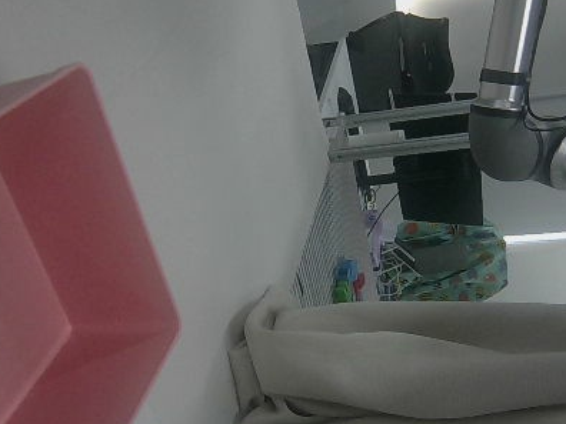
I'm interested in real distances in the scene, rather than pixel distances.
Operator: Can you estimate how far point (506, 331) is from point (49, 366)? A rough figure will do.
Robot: They're about 60 cm apart.
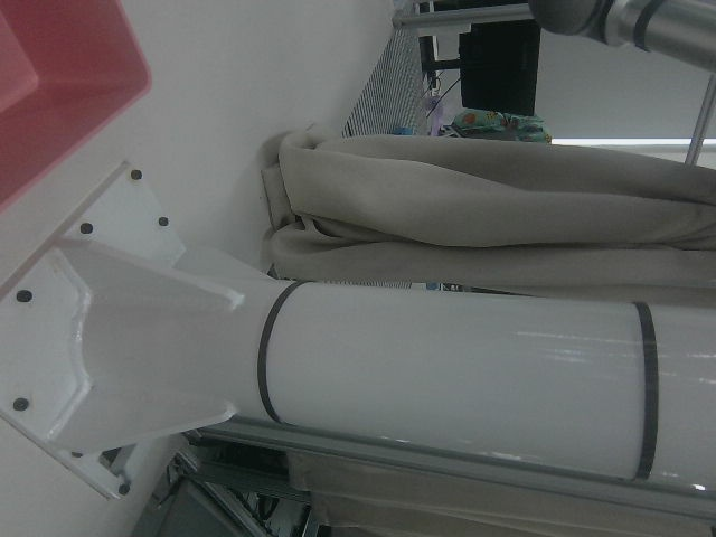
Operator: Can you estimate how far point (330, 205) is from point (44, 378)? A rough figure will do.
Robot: They're about 39 cm apart.
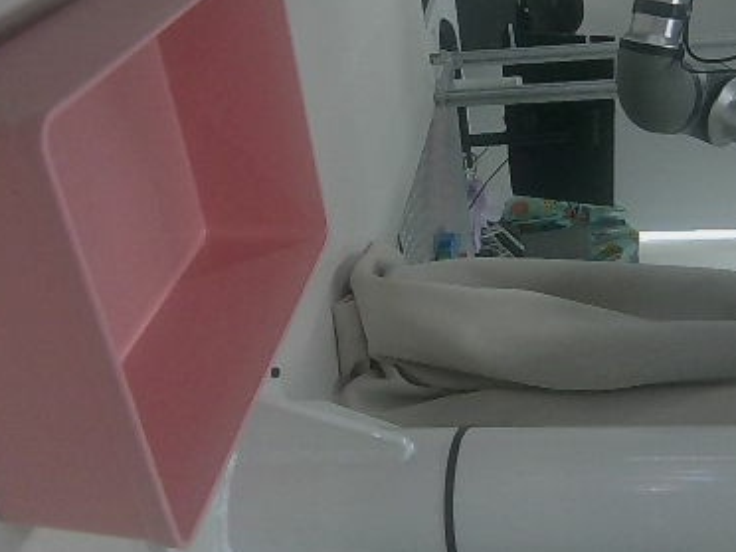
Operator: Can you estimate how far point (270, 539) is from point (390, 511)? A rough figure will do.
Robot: They're about 9 cm apart.
